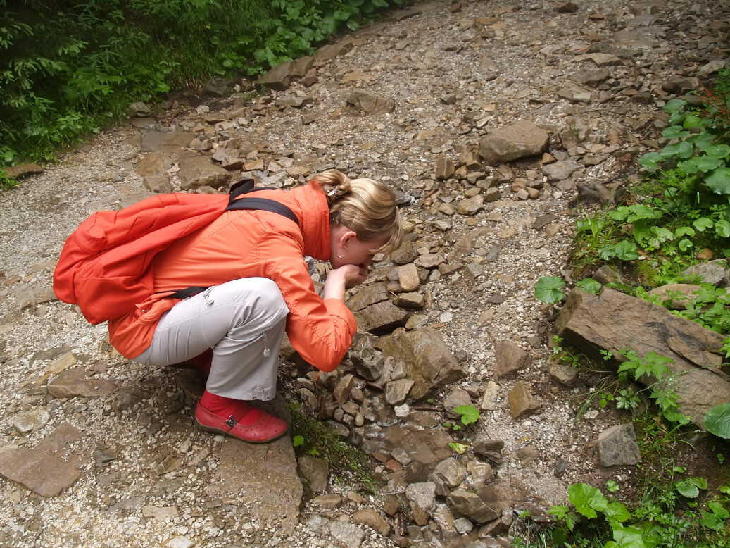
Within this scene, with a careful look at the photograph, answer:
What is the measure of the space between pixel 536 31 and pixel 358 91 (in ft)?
6.15

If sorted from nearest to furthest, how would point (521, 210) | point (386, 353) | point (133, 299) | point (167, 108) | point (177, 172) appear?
point (133, 299) < point (386, 353) < point (521, 210) < point (177, 172) < point (167, 108)

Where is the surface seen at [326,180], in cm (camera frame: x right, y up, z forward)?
(-16, 38, 235)

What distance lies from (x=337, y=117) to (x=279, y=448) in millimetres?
3324

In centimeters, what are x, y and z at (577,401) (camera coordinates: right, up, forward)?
(97, -58, 270)

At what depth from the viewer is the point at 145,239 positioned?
2123mm

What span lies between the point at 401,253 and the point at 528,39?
3.02m

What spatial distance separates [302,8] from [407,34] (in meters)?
1.15

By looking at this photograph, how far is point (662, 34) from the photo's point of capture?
503 centimetres

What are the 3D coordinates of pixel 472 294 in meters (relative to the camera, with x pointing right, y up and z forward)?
(0.62, -0.12, 3.34)

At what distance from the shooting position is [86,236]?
2042 millimetres

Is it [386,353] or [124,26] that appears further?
[124,26]

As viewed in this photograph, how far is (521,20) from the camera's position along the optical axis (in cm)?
580

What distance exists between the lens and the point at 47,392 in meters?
2.68

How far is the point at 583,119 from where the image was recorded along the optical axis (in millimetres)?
4180

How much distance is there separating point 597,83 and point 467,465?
3.33m

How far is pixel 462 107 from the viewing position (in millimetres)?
4779

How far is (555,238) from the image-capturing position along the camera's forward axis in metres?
3.42

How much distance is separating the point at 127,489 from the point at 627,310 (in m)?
2.31

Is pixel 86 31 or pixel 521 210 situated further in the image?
pixel 86 31

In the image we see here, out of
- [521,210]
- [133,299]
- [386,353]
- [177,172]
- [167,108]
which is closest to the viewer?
[133,299]

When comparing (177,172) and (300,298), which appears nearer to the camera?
(300,298)

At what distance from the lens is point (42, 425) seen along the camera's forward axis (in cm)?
252
